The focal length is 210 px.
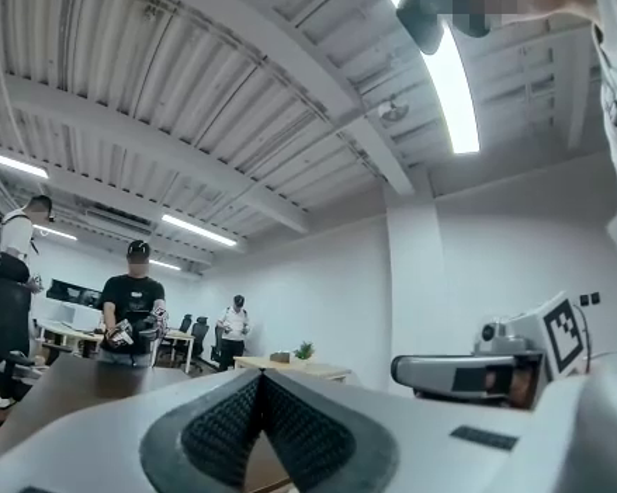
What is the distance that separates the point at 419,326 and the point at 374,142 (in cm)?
167.9

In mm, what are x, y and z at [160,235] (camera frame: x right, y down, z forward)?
(-3449, -323, 4249)

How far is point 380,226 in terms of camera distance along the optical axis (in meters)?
2.697

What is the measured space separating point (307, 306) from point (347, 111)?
244.1cm

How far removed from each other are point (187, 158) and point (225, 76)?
3.171ft

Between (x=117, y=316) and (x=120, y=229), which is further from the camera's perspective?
(x=120, y=229)

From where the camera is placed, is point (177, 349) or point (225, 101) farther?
point (177, 349)

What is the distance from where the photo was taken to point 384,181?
2.620m

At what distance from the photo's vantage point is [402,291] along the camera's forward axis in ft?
6.909

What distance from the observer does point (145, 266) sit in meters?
1.189

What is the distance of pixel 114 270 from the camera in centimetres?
383.6

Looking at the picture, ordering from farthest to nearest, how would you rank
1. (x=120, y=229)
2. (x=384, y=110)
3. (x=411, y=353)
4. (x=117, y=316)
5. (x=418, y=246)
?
(x=120, y=229), (x=418, y=246), (x=411, y=353), (x=384, y=110), (x=117, y=316)

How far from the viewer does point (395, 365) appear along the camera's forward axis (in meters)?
0.180

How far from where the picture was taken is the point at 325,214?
10.729 feet

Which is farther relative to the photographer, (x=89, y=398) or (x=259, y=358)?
(x=259, y=358)

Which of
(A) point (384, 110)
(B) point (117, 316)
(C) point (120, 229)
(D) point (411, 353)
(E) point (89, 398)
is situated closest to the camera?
(E) point (89, 398)

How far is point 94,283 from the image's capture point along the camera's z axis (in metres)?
3.467

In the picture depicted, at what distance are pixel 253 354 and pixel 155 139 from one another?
138.53 inches

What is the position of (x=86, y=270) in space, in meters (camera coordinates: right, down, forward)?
(-5.242, 0.489, 3.351)

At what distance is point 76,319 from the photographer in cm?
123.5

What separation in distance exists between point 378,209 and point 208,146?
219.7cm

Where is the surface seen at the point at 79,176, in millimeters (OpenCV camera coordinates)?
(-3468, -1227, 2069)

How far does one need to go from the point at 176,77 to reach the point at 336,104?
1372mm
